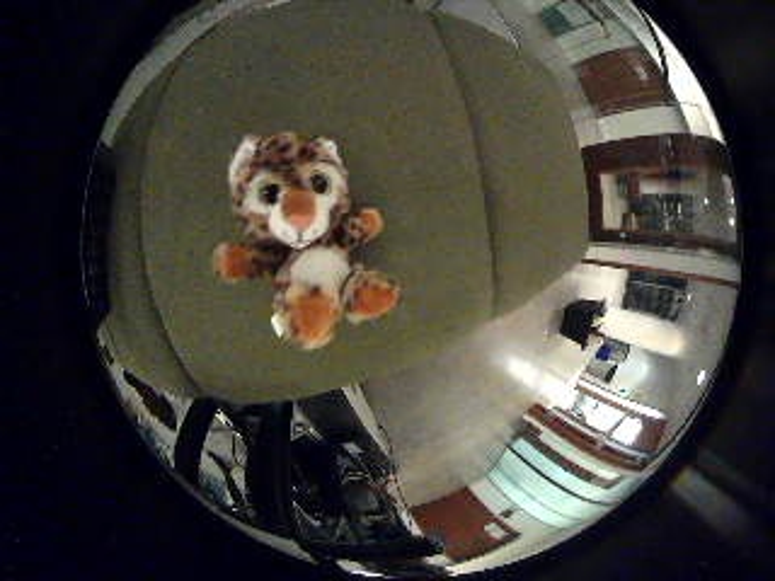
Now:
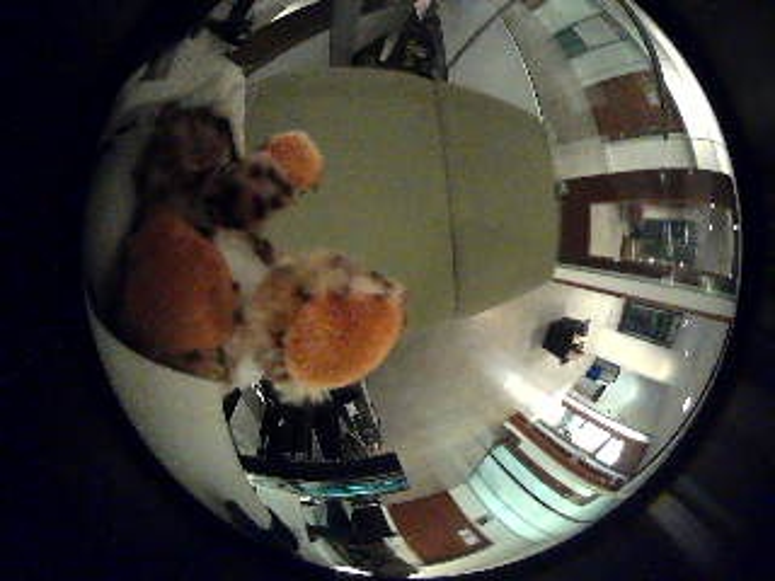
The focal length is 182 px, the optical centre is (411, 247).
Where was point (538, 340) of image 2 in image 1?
[556, 326]
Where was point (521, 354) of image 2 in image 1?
[540, 344]
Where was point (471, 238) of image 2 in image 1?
[508, 189]
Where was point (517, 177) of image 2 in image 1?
[543, 119]
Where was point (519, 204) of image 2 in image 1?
[552, 152]
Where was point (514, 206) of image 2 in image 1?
[549, 154]
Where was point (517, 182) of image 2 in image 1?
[545, 125]
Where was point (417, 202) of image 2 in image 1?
[421, 123]
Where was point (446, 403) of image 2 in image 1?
[464, 407]
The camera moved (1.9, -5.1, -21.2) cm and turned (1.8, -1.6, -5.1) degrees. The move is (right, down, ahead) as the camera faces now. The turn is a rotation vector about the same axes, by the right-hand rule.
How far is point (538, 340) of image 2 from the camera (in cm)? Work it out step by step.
Match in image 1: (556, 326)
Lens distortion: too large to triangulate
Depth ≈ 143.5 cm
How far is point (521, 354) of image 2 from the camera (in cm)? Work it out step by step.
Match in image 1: (540, 344)
Lens distortion: too large to triangulate
Depth ≈ 136.5 cm
